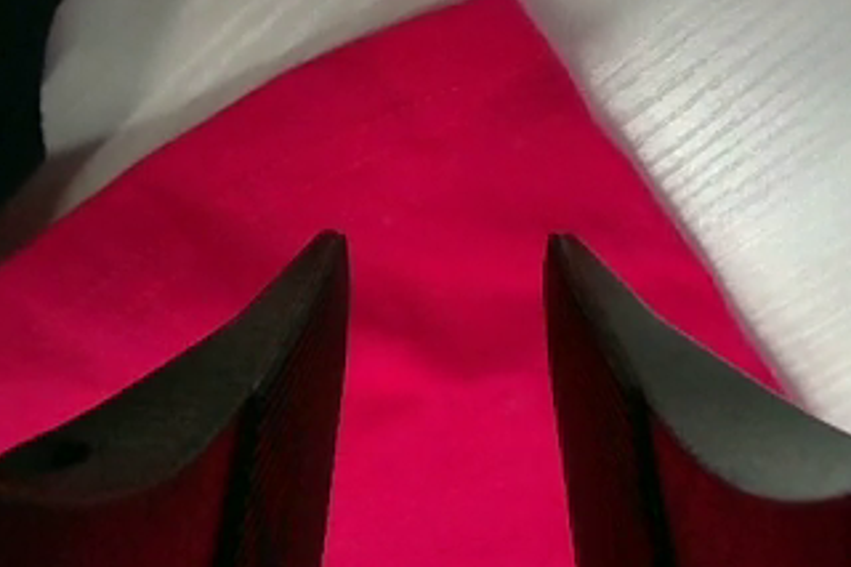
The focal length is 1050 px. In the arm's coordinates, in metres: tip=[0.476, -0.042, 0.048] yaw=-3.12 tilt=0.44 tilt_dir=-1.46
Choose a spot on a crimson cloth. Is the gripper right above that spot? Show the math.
Crimson cloth: pixel (442, 139)
Where the gripper would land: (450, 170)
Offset right in the picture ≈ -0.002 m
Offset up in the picture ≈ 0.006 m
Picture right, in the arm's axes = (cos(yaw), sin(yaw)) = (cos(-3.12), sin(-3.12)) = (-1.000, -0.022)
Picture up, in the arm's axes = (-sin(yaw), cos(yaw)) = (0.022, -1.000)
Move = offset right × picture right + offset up × picture up = -0.002 × (-1.000, -0.022) + 0.006 × (0.022, -1.000) = (0.002, -0.006) m
New position = tip + move = (0.476, -0.042) + (0.002, -0.006) = (0.478, -0.048) m
Length of the move = √(0.002² + (-0.006)²) = 0.006 m
Lined up (within 0.02 m)? 0.006 < 0.02, so yes
